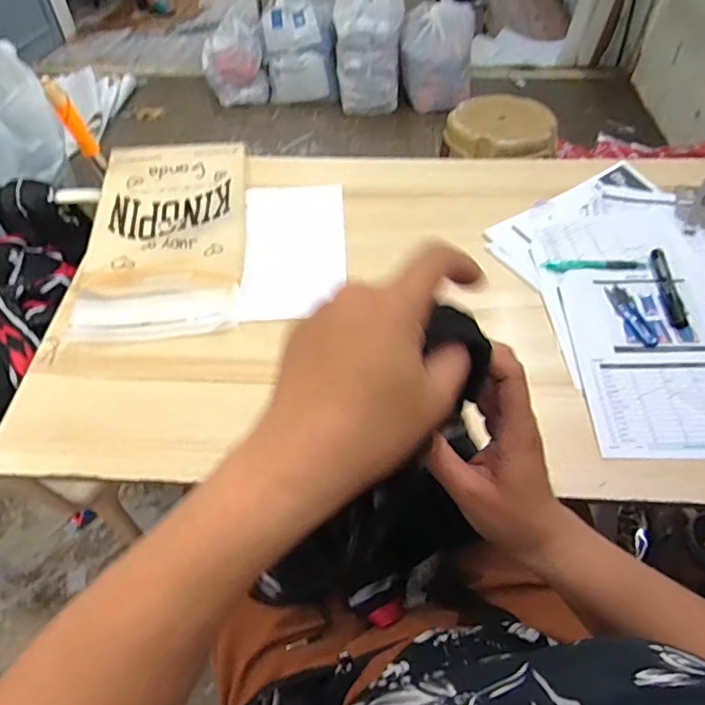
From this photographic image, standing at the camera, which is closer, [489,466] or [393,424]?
[393,424]

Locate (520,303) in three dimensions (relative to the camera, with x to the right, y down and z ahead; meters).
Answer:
(0.223, -0.064, 0.704)

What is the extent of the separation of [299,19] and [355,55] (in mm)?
320

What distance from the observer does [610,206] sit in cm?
80.7

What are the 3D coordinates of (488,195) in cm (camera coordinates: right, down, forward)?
(21.1, -24.3, 83.0)

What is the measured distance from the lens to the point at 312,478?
0.21 meters

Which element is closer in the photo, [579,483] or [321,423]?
[321,423]

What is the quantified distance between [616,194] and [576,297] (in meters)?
0.25

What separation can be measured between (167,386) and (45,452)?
0.15 meters

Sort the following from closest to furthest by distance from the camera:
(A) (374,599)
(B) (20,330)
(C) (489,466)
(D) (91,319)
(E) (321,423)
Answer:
(E) (321,423)
(C) (489,466)
(A) (374,599)
(D) (91,319)
(B) (20,330)

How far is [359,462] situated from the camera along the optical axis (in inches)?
8.39

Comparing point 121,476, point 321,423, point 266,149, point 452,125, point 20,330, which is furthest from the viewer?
point 266,149

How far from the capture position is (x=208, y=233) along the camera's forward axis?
785 mm

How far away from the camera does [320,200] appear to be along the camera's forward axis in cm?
84.4

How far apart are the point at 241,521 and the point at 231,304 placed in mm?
520

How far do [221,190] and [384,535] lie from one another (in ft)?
2.02

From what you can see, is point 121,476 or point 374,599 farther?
point 121,476

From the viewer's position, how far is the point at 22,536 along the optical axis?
3.883 ft

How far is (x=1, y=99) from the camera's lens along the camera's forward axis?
72.73 inches

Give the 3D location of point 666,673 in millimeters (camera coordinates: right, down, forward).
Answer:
(149, 153, 244)

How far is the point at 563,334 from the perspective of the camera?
662 mm

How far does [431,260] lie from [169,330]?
538 millimetres

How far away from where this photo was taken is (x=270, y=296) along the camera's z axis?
71.1cm
